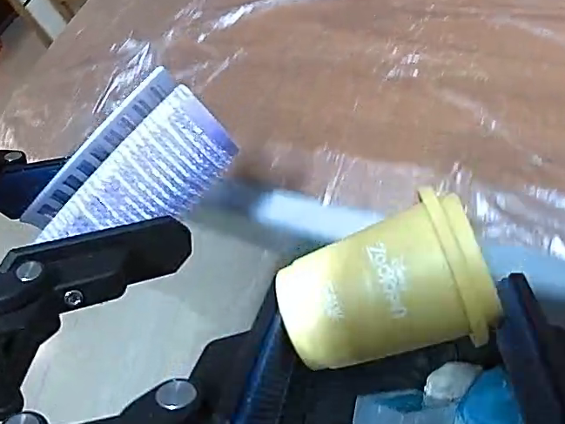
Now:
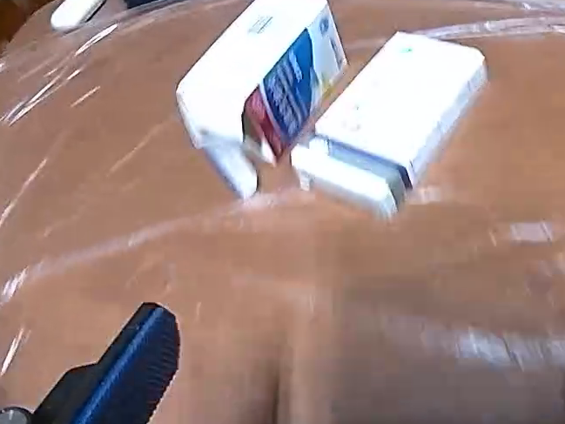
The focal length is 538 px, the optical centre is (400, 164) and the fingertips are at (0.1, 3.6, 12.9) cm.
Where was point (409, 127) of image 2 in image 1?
out of view
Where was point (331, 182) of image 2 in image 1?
out of view
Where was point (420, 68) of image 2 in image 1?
out of view
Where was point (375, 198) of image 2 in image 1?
out of view
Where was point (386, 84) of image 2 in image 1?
out of view
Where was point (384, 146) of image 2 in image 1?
out of view
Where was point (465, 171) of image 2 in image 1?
out of view
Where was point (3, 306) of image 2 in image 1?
[219, 31]
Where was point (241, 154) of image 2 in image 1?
out of view
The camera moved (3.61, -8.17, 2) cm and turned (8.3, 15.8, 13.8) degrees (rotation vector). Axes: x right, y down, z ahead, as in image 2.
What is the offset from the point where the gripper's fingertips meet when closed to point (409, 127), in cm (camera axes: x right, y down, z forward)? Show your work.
In image 1: out of view, so can't triangulate
Estimated depth ~ 23.7 cm
Right of the camera = (x - centre x) * depth / focal length = (409 - 400) * 23.7 / 538 = 0.4 cm
Down from the camera = (y - centre y) * depth / focal length = (127 - 164) * 23.7 / 538 = -1.6 cm
From the fingertips = (right, down, depth) - fingertips = (0.4, -1.6, 23.7) - (0.1, 3.6, 12.9) = (0.3, -5.2, 10.8) cm
Between the fingers? no
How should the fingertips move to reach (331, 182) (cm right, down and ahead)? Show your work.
In image 1: out of view, so can't triangulate
Estimated depth ~ 23.0 cm
Right of the camera = (x - centre x) * depth / focal length = (331 - 400) * 23.0 / 538 = -2.9 cm
Down from the camera = (y - centre y) * depth / focal length = (182 - 164) * 23.0 / 538 = 0.8 cm
From the fingertips = (right, down, depth) - fingertips = (-2.9, 0.8, 23.0) - (0.1, 3.6, 12.9) = (-3.0, -2.8, 10.1) cm
Between the fingers? no
